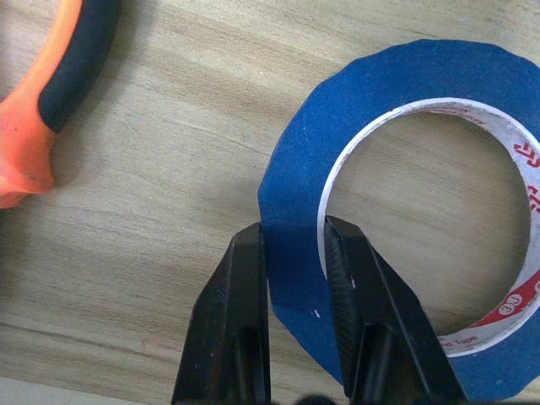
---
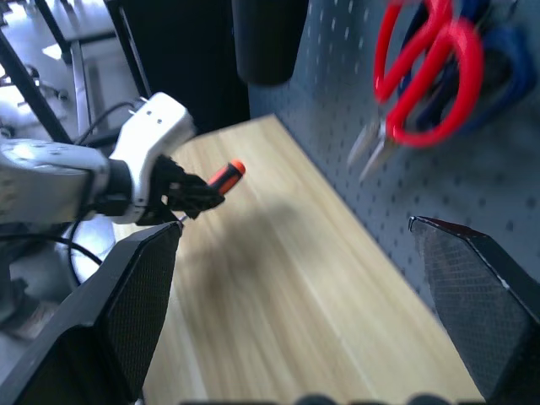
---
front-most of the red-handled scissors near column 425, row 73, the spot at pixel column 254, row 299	the red-handled scissors near column 425, row 73
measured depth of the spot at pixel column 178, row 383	312 millimeters
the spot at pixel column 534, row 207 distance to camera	208 millimeters
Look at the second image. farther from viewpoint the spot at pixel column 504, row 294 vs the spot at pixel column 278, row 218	the spot at pixel column 278, row 218
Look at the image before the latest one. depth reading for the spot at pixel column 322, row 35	111 millimeters
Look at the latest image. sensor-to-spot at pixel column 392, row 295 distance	359 millimeters
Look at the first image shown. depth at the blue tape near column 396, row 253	119 millimeters
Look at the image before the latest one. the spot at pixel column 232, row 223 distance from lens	114 millimeters
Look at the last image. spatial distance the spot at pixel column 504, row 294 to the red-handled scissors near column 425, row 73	149 millimeters
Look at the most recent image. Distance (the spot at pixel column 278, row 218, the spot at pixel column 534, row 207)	273 millimeters
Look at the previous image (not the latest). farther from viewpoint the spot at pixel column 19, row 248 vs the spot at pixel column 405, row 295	the spot at pixel column 19, row 248
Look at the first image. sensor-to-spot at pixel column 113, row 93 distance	104 millimeters
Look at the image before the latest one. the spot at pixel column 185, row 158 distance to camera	109 millimeters
